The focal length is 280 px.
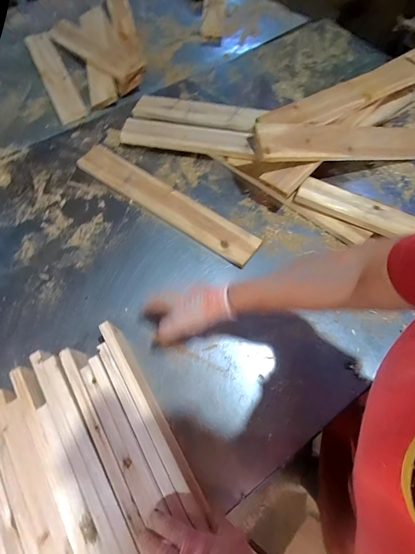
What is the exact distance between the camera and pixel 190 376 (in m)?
0.57

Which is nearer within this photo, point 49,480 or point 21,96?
point 49,480

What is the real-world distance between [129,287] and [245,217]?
33.6 centimetres

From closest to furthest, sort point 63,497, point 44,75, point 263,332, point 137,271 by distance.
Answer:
point 63,497 → point 263,332 → point 137,271 → point 44,75

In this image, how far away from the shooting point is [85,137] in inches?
33.50

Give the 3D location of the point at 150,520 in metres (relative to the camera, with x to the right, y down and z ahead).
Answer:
(-0.078, 0.335, 0.390)

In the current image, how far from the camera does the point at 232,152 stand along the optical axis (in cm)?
78.3

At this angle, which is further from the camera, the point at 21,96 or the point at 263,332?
the point at 21,96

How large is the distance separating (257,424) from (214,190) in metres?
0.57

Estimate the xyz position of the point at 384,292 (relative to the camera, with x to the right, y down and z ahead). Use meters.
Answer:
(0.227, 0.019, 0.363)

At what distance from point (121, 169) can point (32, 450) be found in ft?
2.14

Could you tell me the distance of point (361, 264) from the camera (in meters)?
0.37

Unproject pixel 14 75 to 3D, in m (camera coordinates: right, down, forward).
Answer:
(-0.724, -0.752, 1.062)

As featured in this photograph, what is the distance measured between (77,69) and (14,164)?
477 millimetres

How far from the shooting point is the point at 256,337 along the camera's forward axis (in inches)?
23.12

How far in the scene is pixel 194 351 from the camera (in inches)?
22.65

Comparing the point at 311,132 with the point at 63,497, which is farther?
the point at 311,132

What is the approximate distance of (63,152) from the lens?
839 mm

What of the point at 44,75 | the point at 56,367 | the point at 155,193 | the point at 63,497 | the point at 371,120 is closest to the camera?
the point at 63,497

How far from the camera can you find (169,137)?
809mm

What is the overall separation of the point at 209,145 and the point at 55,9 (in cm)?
115.1

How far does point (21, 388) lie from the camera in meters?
0.48

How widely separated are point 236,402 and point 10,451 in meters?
0.38
